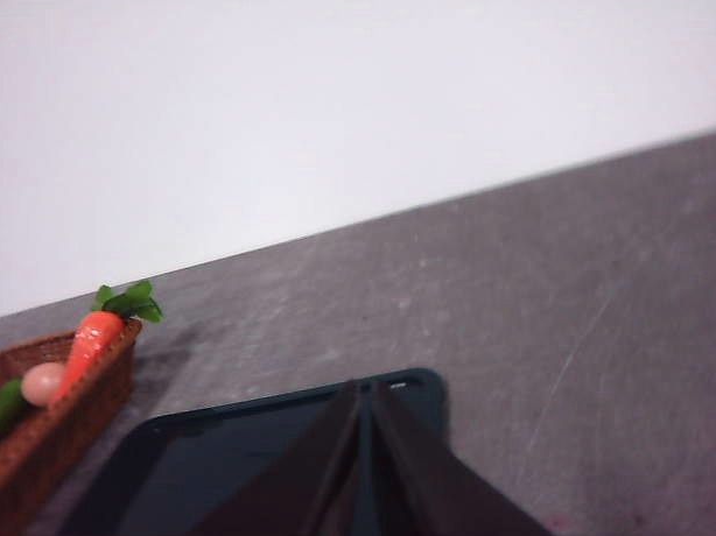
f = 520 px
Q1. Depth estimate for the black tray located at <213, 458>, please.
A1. Around 38 centimeters

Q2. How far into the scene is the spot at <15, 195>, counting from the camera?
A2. Around 84 centimeters

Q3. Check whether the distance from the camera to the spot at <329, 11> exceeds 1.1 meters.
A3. No

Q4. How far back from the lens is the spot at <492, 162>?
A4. Around 70 centimeters

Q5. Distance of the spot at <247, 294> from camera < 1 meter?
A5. Yes

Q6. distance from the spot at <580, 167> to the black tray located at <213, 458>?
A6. Around 56 centimeters

